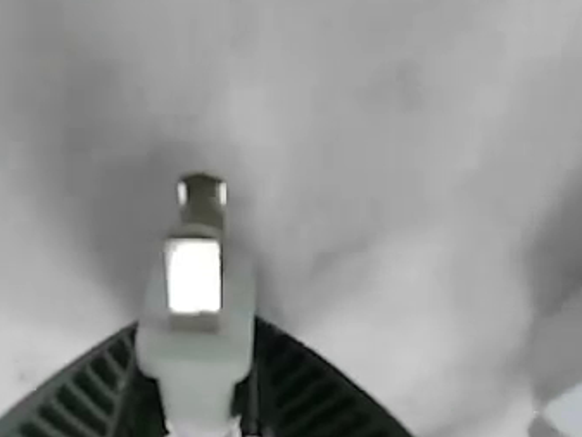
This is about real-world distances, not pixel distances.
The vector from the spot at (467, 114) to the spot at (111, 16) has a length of 47 millimetres.
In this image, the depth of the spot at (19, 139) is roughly 107 millimetres.
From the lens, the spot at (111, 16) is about 97 millimetres away.
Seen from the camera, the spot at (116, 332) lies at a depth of 115 millimetres.
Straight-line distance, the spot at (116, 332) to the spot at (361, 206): 40 millimetres.
